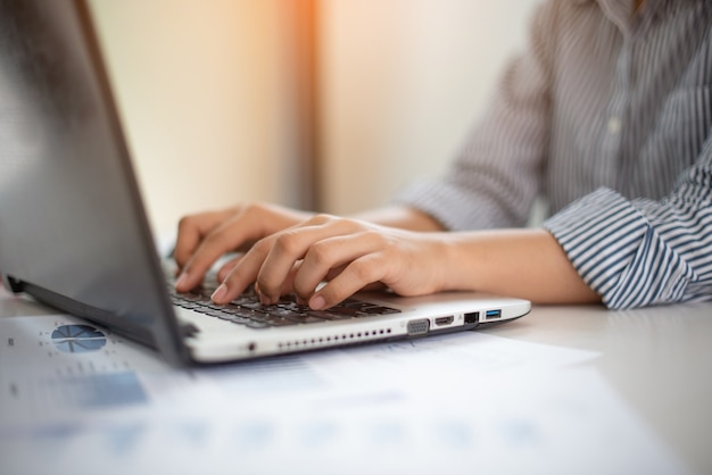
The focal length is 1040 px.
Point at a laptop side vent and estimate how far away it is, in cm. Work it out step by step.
Pixel: (336, 339)
Edges: (278, 347), (391, 332)
Apparent size = √((391 − 278)² + (347 − 332)²) = 114 px
Physical size ≈ 7.3 cm
Depth = focal length × physical size / apparent size = 1040 × 7.3 / 114 = 66.6 cm
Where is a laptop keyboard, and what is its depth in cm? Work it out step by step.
Pixel: (271, 311)
Edges: (173, 302), (398, 311)
Apparent size = √((398 − 173)² + (311 − 302)²) = 225 px
Physical size ≈ 15.5 cm
Depth = focal length × physical size / apparent size = 1040 × 15.5 / 225 = 71.6 cm
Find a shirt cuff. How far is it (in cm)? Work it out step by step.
Pixel: (619, 251)
Edges: (564, 208), (681, 299)
Apparent size = √((681 − 564)² + (299 − 208)²) = 148 px
Physical size ≈ 11.6 cm
Depth = focal length × physical size / apparent size = 1040 × 11.6 / 148 = 81.5 cm
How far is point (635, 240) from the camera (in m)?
0.810
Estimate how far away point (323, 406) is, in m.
0.584
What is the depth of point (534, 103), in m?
1.176
